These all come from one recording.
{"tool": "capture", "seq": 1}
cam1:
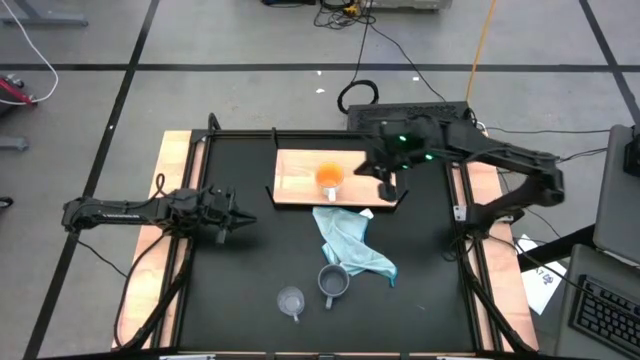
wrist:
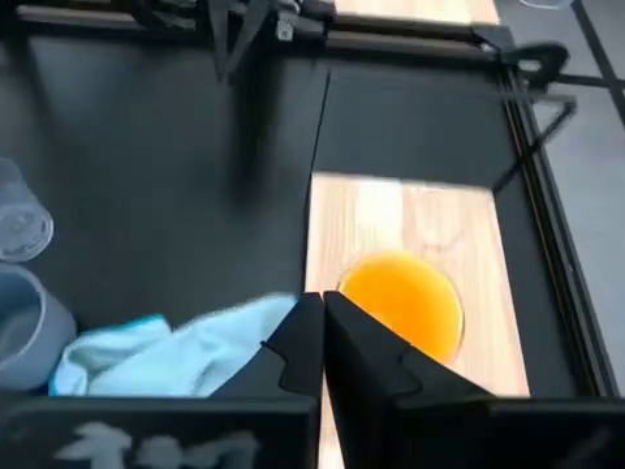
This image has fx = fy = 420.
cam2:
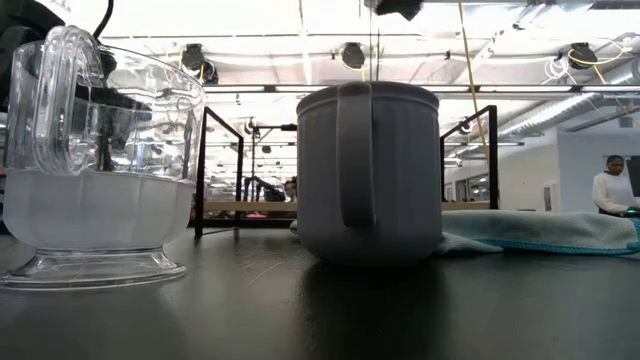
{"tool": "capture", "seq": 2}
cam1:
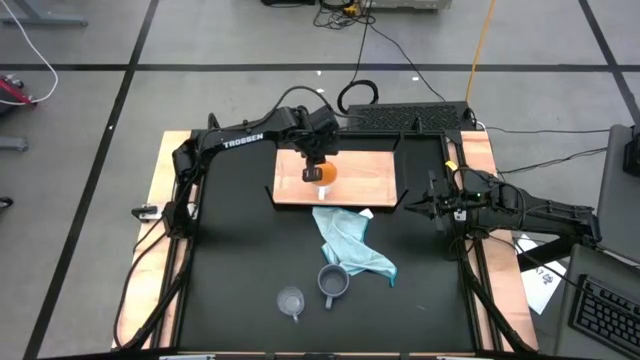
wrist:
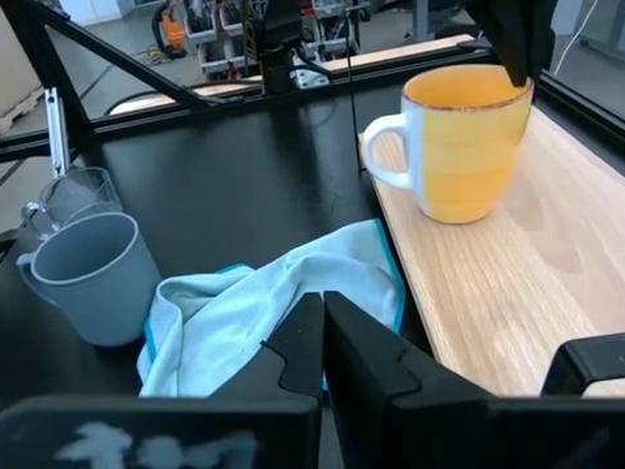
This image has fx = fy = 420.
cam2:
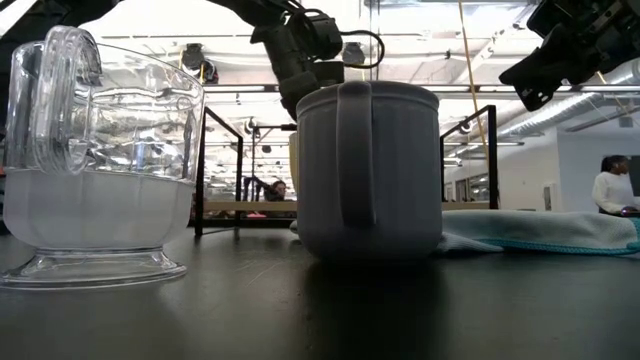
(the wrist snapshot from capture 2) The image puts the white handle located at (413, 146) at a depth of 0.32 metres.
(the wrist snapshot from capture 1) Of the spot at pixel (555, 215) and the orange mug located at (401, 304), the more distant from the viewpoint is the spot at pixel (555, 215).
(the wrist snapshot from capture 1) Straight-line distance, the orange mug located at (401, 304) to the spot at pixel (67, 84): 0.51 metres.
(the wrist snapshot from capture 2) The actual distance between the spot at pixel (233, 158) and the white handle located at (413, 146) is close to 0.33 metres.
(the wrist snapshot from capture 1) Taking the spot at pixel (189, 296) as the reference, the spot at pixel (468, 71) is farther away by 0.21 metres.
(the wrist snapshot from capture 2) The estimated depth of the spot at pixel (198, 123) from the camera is 0.70 metres.
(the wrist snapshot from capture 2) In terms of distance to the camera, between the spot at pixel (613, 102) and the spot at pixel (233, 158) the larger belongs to the spot at pixel (613, 102).
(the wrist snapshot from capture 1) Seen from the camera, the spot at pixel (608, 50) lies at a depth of 2.15 metres.
